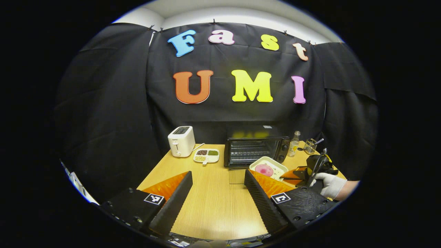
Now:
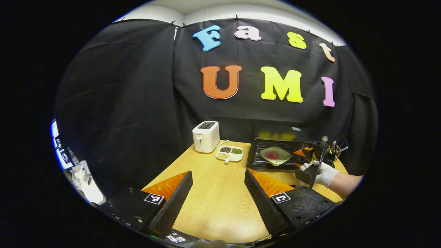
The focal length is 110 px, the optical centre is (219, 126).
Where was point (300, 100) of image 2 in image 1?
[270, 99]
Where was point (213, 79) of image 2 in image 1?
[185, 84]
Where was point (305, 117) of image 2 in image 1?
[276, 115]
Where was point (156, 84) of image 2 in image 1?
[131, 92]
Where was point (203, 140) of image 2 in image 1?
[179, 145]
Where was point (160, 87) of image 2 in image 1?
[134, 94]
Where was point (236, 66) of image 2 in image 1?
[208, 71]
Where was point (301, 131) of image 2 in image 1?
[273, 128]
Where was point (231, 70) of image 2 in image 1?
[203, 75]
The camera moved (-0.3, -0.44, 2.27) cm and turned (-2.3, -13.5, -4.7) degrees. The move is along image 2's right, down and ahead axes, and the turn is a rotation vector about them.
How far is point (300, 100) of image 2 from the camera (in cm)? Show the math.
Same point in image 1: (270, 99)
Lens distortion: too large to triangulate
Estimated depth ≈ 65.1 cm
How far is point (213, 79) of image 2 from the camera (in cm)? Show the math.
Same point in image 1: (185, 84)
Lens distortion: too large to triangulate
Estimated depth ≈ 74.8 cm
